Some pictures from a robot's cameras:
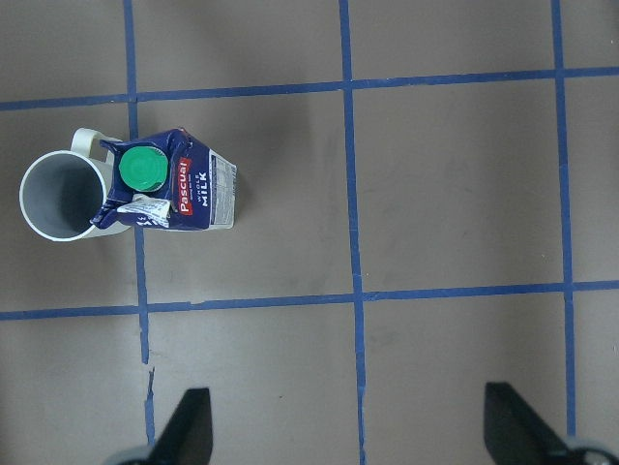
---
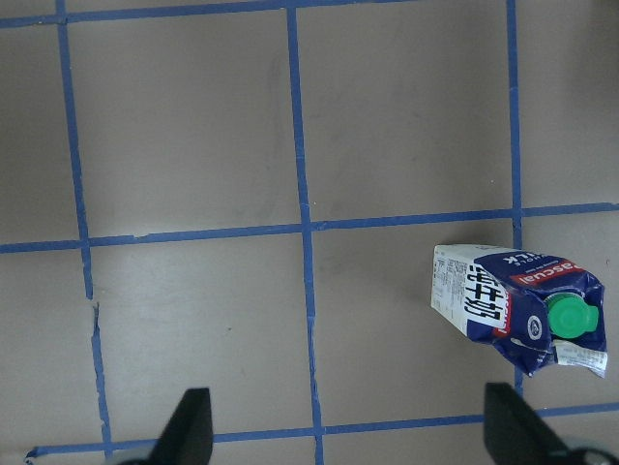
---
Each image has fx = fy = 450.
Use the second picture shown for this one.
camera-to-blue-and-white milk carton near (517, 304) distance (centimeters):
35.5
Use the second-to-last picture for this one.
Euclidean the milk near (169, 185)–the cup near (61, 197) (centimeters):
22.0
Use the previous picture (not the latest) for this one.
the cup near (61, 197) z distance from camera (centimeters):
46.7
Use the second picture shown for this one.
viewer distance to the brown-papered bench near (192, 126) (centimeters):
48.5
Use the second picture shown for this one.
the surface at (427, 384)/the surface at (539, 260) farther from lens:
surface at (427, 384)
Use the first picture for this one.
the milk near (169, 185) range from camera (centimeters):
31.6
